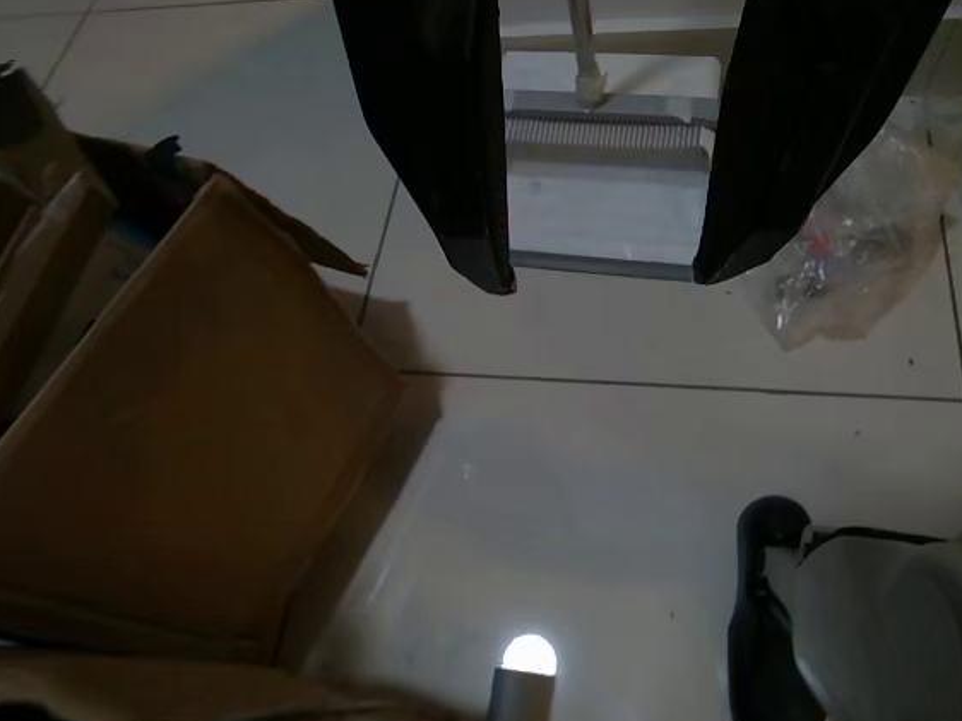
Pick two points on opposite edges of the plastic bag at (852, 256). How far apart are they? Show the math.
Actual size ≈ 20.6 cm
Endpoints: (776, 338), (945, 158)
Size in the image = sqrt((945 - 776)^2 + (338 - 158)^2) = 247 px
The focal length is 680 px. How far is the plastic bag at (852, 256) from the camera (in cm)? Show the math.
Depth = focal length * actual size / size in the image = 680 * 20.6 / 247 = 56.7 cm
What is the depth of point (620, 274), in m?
0.663
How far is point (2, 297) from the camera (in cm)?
31.8
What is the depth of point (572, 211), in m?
0.686
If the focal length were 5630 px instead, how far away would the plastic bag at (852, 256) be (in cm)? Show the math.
Depth = focal length * actual size / size in the image = 5630 * 20.6 / 247 = 469.5 cm
